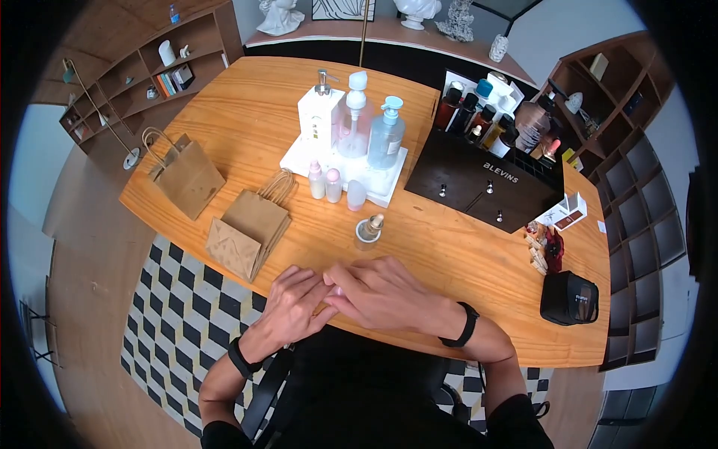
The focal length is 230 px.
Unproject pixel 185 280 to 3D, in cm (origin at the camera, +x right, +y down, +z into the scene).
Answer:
(-101.9, 33.8, 105.3)

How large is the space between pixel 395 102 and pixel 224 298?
1.21 m

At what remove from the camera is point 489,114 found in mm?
308

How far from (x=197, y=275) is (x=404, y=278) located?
1.29 meters

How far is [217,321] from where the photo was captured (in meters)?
0.98

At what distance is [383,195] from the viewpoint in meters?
0.46

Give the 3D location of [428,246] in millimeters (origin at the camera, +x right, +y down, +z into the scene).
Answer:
(147, 46, 447)

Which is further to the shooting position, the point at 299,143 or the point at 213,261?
the point at 299,143

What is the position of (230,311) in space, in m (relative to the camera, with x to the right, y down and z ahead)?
(-0.667, 0.465, 1.023)

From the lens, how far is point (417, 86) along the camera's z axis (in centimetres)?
69.9

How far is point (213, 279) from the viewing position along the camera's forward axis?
107.8 cm

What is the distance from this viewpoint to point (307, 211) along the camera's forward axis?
0.46m

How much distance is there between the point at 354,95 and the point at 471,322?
42.0 cm

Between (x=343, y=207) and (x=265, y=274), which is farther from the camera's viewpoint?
(x=343, y=207)

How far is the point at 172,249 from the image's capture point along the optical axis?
1.07 m

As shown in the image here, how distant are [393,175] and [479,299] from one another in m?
0.33

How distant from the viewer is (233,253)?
37.7 cm

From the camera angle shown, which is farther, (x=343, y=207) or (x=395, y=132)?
(x=343, y=207)

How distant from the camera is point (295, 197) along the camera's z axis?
47.1cm

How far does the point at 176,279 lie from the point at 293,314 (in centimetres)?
129.8

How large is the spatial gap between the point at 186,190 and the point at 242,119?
0.982ft
